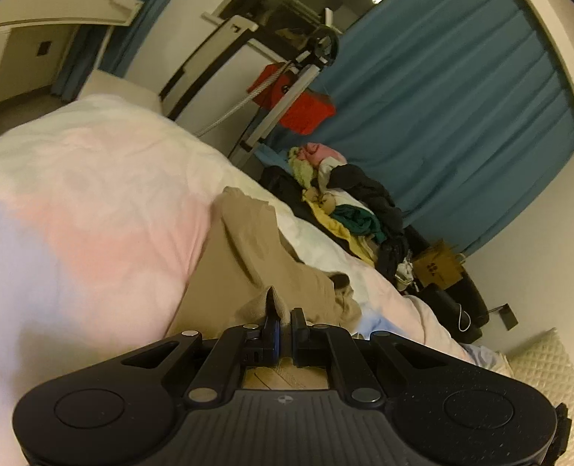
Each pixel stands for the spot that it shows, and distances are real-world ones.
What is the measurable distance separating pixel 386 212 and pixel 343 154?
45.0 cm

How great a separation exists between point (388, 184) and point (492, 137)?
763 millimetres

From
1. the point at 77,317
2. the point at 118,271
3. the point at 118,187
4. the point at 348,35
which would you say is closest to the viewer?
the point at 77,317

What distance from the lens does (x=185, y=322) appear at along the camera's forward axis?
259mm

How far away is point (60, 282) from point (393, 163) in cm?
159.3

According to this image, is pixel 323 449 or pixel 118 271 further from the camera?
pixel 118 271

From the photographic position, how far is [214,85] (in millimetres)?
1330

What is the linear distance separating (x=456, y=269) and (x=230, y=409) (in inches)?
71.22

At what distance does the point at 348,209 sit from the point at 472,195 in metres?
1.013

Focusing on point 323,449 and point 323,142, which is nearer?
point 323,449

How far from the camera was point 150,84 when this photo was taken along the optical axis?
131.6 centimetres

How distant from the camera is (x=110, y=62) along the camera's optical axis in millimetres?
1109

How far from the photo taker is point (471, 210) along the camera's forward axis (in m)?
1.586

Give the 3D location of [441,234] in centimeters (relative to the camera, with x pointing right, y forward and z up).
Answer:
(106.1, 171.3, -0.2)

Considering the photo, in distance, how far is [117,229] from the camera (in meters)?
0.276

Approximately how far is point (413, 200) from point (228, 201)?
146.1 centimetres

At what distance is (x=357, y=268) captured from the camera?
2.105ft

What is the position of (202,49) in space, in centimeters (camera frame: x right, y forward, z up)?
(-36.1, 98.3, 80.1)

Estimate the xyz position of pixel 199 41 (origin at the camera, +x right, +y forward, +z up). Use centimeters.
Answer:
(-47.0, 120.6, 105.1)

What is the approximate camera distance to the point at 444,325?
1180 mm

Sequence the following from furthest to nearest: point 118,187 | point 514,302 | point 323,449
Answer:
point 514,302
point 118,187
point 323,449

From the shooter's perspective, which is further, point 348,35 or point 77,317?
point 348,35

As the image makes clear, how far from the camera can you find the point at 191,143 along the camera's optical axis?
485mm
